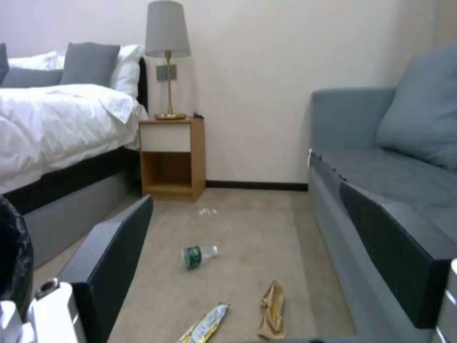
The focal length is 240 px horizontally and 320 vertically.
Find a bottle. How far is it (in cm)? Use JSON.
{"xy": [193, 256], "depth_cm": 96.1}
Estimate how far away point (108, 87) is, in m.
1.651
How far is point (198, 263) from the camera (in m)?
0.980
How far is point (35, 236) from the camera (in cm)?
97.4
